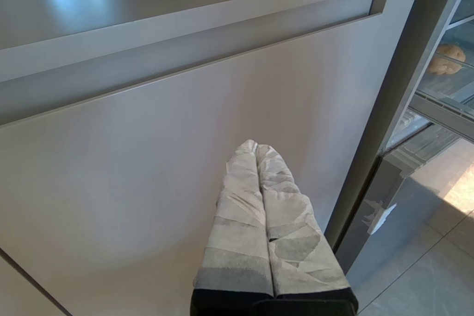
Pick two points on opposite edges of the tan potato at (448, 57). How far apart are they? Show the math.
Real span ~ 6.7 cm
Edge pixels: (441, 74), (455, 45)
Apparent span = sqrt((455 - 441)**2 + (74 - 45)**2) = 32 px
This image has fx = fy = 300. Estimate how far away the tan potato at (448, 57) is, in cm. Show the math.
Depth = focal length * real span / apparent span = 300 * 6.7 / 32 = 62.8 cm
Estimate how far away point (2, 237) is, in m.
0.239
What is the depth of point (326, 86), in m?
0.388
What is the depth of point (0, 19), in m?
0.174
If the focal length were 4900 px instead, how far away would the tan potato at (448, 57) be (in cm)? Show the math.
Depth = focal length * real span / apparent span = 4900 * 6.7 / 32 = 1025.9 cm
